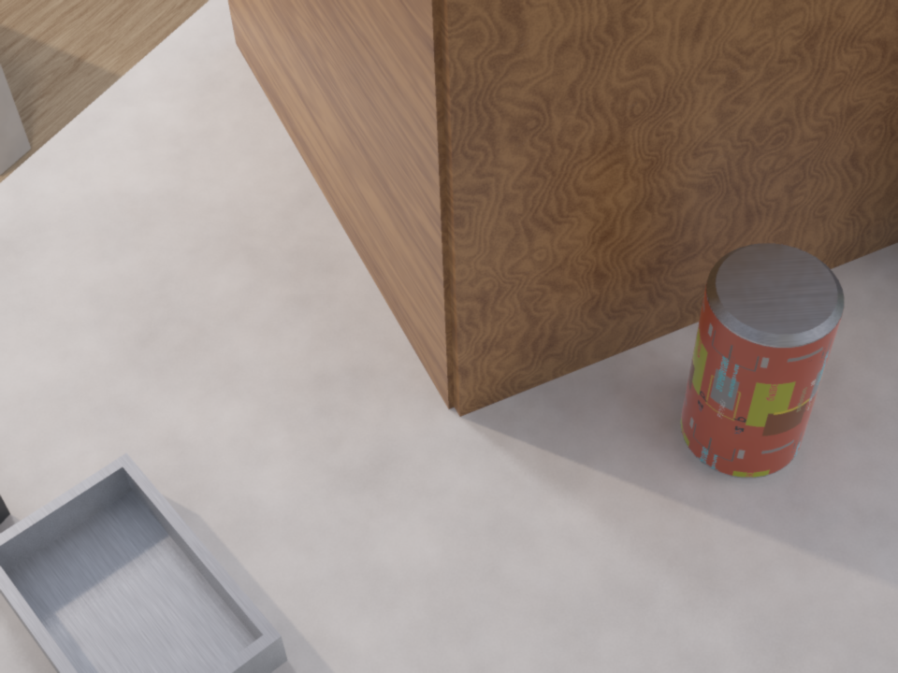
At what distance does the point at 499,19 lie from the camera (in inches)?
21.73

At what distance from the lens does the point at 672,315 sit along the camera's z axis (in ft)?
2.544

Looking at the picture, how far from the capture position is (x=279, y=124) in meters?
0.910

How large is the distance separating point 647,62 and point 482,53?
91mm

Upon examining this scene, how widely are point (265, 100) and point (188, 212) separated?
0.373ft

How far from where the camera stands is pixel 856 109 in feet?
2.324

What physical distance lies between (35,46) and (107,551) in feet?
5.612

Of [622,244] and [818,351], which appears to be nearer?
[818,351]

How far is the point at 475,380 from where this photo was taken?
2.413 ft

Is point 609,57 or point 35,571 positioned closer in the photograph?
point 609,57

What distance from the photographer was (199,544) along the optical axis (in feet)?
2.221

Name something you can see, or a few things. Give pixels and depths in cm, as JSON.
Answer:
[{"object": "can", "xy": [759, 358], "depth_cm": 64.1}]

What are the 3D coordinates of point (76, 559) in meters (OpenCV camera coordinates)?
(-0.194, 0.116, 0.700)

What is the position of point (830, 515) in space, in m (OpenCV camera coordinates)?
(0.201, 0.095, 0.709)

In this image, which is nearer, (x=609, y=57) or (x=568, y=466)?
(x=609, y=57)

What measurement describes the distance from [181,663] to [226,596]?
0.127ft

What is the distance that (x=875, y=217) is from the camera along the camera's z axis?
2.610 ft

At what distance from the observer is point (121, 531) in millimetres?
710
